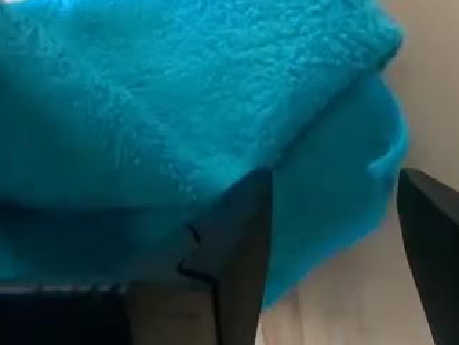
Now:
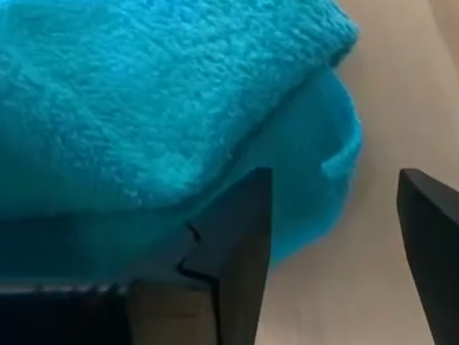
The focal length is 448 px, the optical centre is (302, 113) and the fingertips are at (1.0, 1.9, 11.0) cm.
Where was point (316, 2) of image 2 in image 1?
[363, 7]
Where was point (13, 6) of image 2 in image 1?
[74, 13]
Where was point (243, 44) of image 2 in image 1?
[293, 49]
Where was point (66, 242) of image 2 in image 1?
[127, 234]
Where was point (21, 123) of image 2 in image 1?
[88, 122]
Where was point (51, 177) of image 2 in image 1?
[113, 173]
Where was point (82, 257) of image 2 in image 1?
[140, 249]
